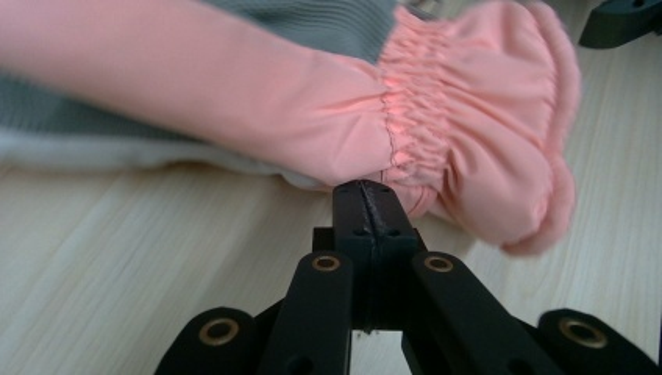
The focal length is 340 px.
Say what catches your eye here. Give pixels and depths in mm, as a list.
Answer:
- pink glove (375, 100): 98 mm

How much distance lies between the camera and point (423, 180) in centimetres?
10.2

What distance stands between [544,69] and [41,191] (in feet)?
0.530

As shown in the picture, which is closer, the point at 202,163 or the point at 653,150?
the point at 202,163

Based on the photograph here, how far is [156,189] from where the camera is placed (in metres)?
0.118

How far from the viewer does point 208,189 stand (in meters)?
0.122

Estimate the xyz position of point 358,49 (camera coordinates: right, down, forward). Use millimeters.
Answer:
(8, -43, 106)

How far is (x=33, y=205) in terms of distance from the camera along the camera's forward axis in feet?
0.355

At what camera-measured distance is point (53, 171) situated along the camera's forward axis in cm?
11.2

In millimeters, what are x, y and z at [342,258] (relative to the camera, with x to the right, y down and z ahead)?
(2, 15, 73)

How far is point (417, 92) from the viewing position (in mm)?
100

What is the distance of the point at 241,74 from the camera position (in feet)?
0.282

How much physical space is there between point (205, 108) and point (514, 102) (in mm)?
86

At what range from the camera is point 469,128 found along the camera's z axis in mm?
97

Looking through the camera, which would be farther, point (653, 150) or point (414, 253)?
point (653, 150)

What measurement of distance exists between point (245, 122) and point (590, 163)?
172 mm

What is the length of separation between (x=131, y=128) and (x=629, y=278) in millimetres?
212

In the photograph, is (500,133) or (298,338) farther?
(500,133)
